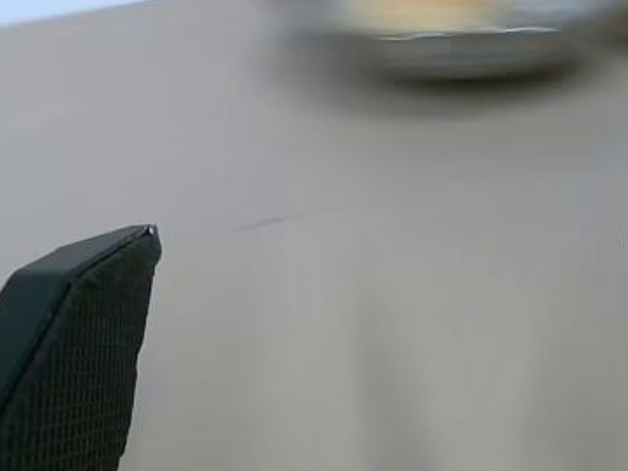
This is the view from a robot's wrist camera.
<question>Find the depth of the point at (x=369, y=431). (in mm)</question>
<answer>roughly 213 millimeters</answer>
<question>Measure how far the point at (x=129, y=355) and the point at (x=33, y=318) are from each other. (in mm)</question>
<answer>roughly 24 millimeters</answer>
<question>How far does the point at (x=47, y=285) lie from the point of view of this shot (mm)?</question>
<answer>roughly 75 millimeters</answer>
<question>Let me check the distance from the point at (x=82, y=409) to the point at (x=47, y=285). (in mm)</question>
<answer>roughly 14 millimeters</answer>
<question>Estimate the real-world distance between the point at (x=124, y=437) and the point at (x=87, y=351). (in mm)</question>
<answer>roughly 18 millimeters</answer>
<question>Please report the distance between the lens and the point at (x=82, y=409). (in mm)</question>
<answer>roughly 75 millimeters</answer>
